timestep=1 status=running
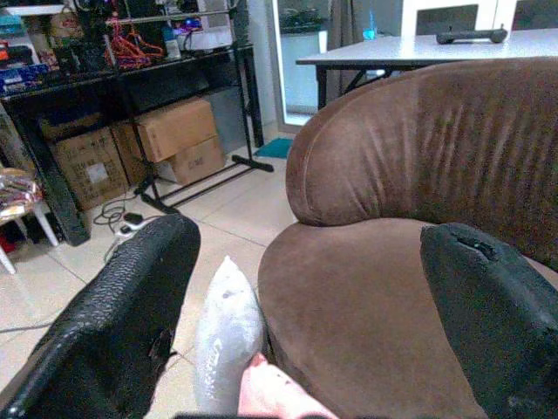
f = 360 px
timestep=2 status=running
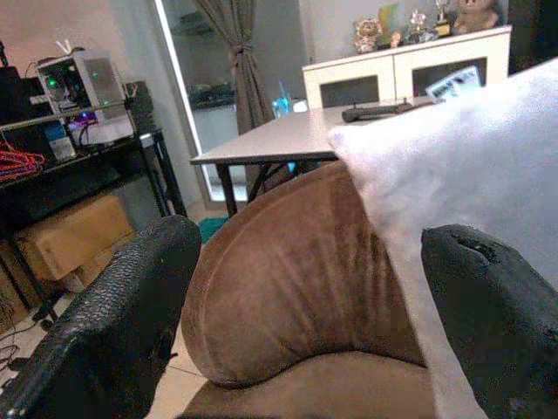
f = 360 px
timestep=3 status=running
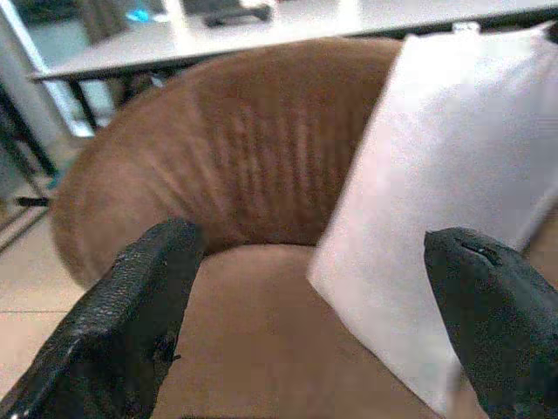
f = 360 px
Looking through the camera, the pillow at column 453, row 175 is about 382 mm away.
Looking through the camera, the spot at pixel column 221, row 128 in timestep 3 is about 677 mm away.
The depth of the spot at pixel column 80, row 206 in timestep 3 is 602 mm.
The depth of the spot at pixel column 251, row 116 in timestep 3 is 666 mm.
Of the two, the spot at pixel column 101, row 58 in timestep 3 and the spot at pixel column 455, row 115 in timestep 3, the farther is the spot at pixel column 101, row 58 in timestep 3.
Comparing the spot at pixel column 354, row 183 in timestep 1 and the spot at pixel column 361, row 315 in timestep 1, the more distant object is the spot at pixel column 354, row 183 in timestep 1.
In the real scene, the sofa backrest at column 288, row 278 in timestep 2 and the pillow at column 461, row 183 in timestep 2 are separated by 477 mm, point to point.
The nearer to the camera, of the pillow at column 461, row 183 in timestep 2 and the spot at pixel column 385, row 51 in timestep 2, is the pillow at column 461, row 183 in timestep 2.
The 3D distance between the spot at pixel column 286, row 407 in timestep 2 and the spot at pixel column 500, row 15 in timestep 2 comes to 1449 mm.
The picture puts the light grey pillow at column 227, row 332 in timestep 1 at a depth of 667 mm.
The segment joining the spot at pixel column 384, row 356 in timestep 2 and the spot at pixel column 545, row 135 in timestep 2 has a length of 571 mm.
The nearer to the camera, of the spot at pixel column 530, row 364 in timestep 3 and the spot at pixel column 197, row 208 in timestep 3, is the spot at pixel column 530, row 364 in timestep 3.
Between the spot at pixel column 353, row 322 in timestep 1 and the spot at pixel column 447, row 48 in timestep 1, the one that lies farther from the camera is the spot at pixel column 447, row 48 in timestep 1.
